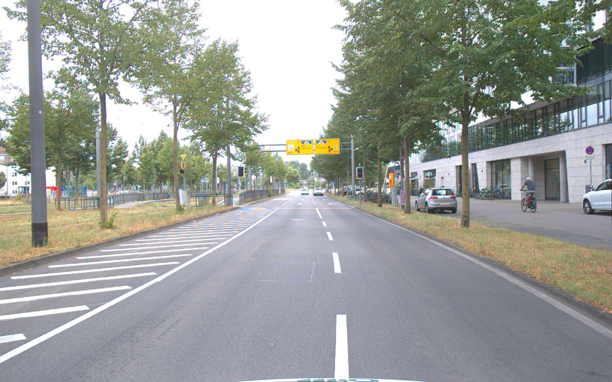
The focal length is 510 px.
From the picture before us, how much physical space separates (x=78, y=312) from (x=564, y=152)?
128ft

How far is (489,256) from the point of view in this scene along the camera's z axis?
10.8 metres

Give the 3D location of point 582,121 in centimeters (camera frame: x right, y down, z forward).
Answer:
(1829, -426, 3469)

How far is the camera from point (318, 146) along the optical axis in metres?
61.6

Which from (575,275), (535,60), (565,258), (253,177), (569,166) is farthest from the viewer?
(253,177)

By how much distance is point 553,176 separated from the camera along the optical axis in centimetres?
4469

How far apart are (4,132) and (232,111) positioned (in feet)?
44.2

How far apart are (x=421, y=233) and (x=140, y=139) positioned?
45694 millimetres

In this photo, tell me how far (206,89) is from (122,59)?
991 centimetres

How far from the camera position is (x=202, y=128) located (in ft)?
115

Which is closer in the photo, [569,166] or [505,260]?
[505,260]

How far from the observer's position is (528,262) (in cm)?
938

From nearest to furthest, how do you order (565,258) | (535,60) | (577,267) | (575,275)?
(575,275), (577,267), (565,258), (535,60)

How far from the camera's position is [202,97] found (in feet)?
81.1

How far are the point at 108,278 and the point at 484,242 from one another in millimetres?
8491

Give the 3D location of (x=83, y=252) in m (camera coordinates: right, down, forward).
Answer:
(-5.34, 1.45, 12.05)

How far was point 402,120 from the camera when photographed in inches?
1174

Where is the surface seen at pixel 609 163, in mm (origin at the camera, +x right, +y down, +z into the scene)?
(18207, -1445, 31379)

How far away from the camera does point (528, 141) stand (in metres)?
42.4

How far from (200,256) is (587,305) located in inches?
307

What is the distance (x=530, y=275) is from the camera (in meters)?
8.52

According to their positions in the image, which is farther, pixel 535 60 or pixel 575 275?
pixel 535 60

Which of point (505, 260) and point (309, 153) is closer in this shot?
point (505, 260)
